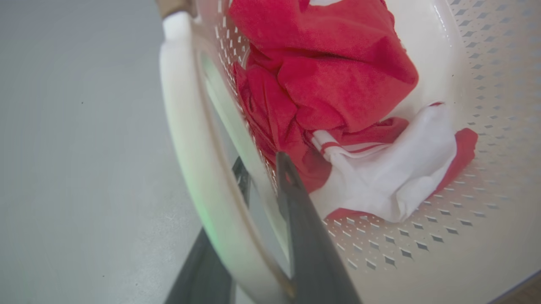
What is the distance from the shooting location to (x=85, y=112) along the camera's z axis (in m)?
0.210

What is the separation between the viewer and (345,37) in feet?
0.545

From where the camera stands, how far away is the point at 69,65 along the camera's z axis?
20.6cm

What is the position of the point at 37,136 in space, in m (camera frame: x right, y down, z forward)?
(-0.233, -0.009, 0.196)

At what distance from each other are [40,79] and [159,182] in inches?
6.27

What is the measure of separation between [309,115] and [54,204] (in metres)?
0.265

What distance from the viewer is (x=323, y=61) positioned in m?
0.174

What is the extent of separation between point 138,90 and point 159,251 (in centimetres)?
17.4

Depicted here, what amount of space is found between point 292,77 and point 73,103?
8.86 inches

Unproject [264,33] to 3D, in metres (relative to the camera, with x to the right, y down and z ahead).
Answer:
(-0.004, -0.089, 0.164)

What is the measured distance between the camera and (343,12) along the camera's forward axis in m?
0.178

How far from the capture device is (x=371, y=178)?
18.9cm

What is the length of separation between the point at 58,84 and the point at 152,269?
0.215m

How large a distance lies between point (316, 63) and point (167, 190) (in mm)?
192

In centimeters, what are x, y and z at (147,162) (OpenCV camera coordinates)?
(-13.2, 1.8, 22.1)

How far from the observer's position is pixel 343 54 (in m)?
0.174

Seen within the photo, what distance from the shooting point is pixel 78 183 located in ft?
0.670

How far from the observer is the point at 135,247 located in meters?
0.212
